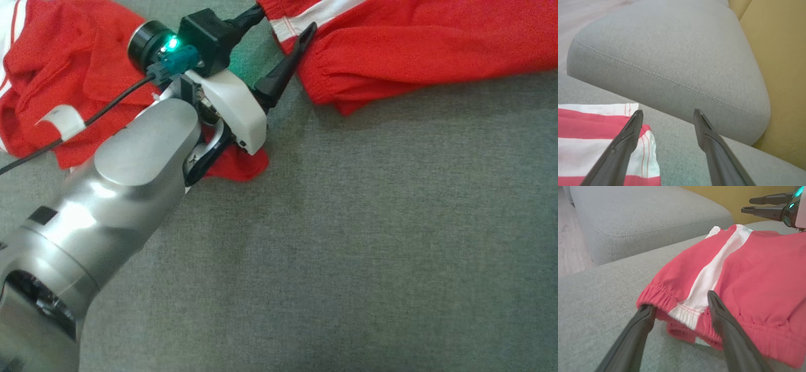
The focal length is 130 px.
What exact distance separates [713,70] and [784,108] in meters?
0.210

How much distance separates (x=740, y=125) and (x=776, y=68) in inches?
10.23

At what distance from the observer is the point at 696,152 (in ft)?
0.499

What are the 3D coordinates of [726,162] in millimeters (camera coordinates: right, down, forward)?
(22, 35, 65)

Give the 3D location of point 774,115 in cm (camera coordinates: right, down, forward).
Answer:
(24.9, 6.3, 36.7)

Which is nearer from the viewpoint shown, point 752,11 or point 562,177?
point 562,177

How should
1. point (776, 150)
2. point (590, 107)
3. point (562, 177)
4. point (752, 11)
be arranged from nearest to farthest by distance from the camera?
1. point (562, 177)
2. point (590, 107)
3. point (776, 150)
4. point (752, 11)

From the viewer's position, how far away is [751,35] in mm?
743

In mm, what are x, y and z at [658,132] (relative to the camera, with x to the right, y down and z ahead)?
(-29, 49, 152)

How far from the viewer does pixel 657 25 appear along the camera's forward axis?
1.217 feet

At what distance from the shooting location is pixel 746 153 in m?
0.194

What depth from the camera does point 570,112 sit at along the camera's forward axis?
0.413ft

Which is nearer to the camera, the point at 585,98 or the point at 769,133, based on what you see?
the point at 585,98

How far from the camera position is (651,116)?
6.56 inches

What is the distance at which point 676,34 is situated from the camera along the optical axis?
14.46 inches

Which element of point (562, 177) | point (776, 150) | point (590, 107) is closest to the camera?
point (562, 177)

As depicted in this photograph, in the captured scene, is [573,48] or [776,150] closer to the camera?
[573,48]

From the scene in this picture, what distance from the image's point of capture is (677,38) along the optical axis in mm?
354

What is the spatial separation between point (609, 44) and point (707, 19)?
1.463 feet

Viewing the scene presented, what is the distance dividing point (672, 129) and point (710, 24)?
0.494 m

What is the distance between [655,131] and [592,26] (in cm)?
32.0

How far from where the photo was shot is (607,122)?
0.133 metres

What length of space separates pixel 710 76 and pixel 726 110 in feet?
0.280
